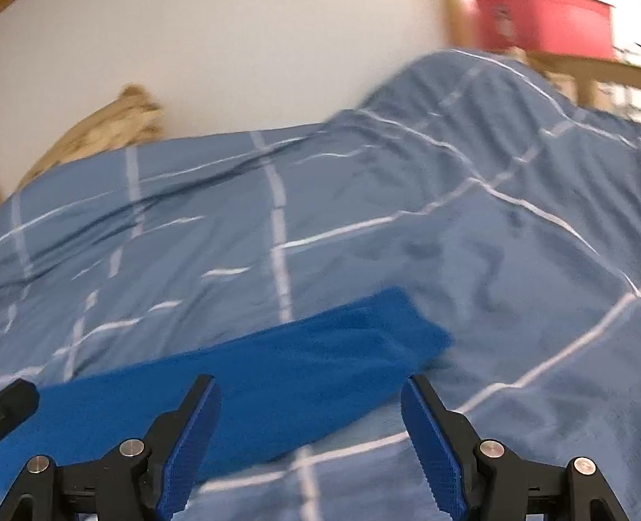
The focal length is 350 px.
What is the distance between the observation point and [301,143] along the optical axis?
868mm

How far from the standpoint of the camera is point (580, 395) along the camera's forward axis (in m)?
0.171

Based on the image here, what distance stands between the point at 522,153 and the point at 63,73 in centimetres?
132.9

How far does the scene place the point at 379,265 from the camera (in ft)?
1.231

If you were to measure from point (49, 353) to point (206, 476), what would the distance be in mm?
344

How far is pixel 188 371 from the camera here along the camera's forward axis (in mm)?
313

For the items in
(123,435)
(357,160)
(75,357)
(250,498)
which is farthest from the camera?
(357,160)

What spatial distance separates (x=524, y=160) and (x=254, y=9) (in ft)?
2.980

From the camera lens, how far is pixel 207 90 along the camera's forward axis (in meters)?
0.958

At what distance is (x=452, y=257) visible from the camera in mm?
339

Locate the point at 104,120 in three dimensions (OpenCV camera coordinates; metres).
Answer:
(-0.535, -0.362, 0.695)

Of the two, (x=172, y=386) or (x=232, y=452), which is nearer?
(x=232, y=452)

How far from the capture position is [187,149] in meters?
0.780

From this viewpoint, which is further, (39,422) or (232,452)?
(39,422)

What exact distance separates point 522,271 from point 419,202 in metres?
0.200

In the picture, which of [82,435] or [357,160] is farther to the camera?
[357,160]

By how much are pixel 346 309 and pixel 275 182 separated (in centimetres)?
31.8

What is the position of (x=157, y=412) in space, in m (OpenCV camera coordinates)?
(-0.154, 0.141, 0.278)

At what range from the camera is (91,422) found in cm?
27.3

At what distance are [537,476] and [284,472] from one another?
7.46 inches

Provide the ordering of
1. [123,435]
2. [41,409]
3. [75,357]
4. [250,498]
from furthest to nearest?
[75,357] > [41,409] > [123,435] > [250,498]

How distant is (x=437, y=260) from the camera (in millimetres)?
343

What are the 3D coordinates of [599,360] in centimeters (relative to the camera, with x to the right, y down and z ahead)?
(20.5, 6.8, 18.3)
